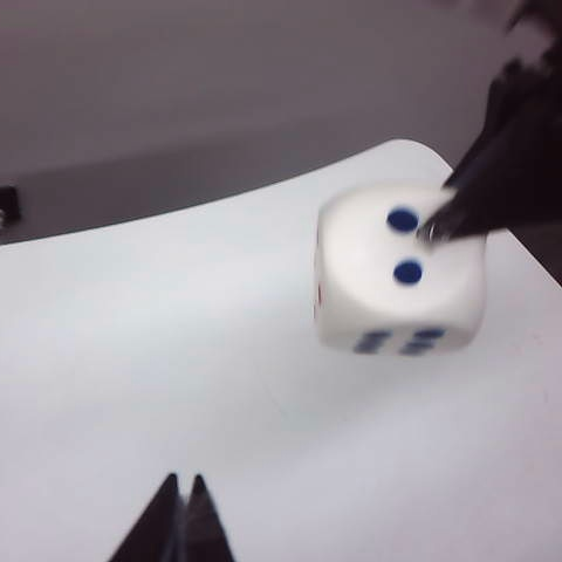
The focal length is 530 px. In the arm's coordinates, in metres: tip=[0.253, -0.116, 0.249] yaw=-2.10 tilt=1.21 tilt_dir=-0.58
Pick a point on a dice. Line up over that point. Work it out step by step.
Dice: at (395, 295)
Spot straight below the gripper: below the image
Offset right in the image ≈ 0.100 m
Offset up in the image ≈ 0.130 m
Image right, in the arm's axes = (cos(yaw), sin(yaw)) = (cos(-2.10), sin(-2.10)) = (-0.505, -0.863)
Image up, in the arm's axes = (-sin(yaw), cos(yaw)) = (0.863, -0.505)
Move = offset right × image right + offset up × image up = 0.100 × (-0.505, -0.863) + 0.130 × (0.863, -0.505) = (0.062, -0.152) m
New position = tip + move = (0.253, -0.116) + (0.062, -0.152) = (0.315, -0.268) m
Length of the move = √(0.062² + (-0.152)²) = 0.164 m
Lined up to begin with (within 0.02 m)? 0.164 ≥ 0.02, so no
